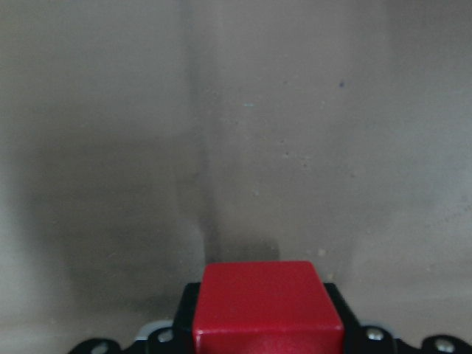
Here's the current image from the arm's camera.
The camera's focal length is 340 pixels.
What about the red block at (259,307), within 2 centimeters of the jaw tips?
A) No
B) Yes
A
